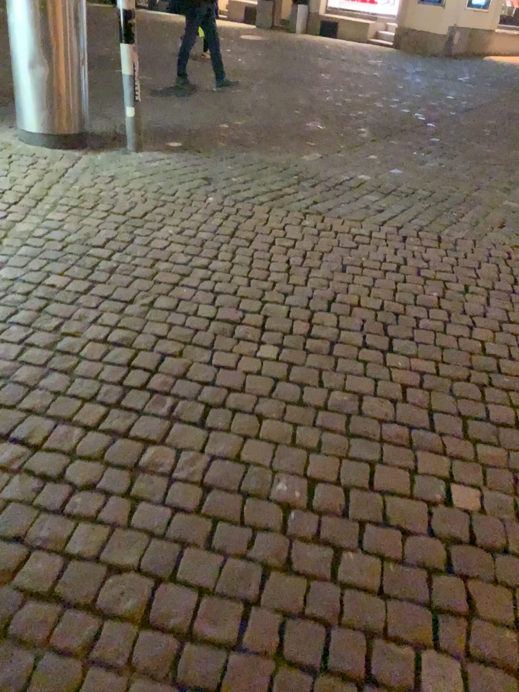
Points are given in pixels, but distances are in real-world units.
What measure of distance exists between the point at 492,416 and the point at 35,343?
1671 mm

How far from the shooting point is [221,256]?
2936mm

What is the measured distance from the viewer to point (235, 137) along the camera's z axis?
16.2 ft

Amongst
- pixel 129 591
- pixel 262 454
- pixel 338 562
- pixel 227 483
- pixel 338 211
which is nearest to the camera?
pixel 129 591

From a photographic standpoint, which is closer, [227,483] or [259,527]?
[259,527]

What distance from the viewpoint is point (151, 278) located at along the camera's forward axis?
265 centimetres

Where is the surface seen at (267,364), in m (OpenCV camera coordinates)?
(0.03, 0.10, 2.15)

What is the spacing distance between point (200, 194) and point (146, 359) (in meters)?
1.89

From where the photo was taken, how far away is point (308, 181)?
4152 mm

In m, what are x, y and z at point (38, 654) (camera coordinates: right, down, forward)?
(-0.46, 0.66, 1.19)

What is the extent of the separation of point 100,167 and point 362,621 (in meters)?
3.46

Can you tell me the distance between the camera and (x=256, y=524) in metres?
1.52

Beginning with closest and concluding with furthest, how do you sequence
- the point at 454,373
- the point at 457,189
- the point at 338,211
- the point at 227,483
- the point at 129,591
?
1. the point at 129,591
2. the point at 227,483
3. the point at 454,373
4. the point at 338,211
5. the point at 457,189

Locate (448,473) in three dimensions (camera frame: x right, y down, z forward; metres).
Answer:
(0.58, 0.41, 1.74)

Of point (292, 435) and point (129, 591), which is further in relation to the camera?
point (292, 435)

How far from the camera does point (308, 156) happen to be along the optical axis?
4668 mm

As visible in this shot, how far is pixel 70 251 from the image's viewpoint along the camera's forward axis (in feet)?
9.23

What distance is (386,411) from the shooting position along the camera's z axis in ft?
6.49

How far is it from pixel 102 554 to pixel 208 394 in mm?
700

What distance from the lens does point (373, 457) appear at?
5.84 feet

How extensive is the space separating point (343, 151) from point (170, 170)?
1636 millimetres

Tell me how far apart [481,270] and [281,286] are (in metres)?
1.13

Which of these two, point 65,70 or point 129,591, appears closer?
point 129,591
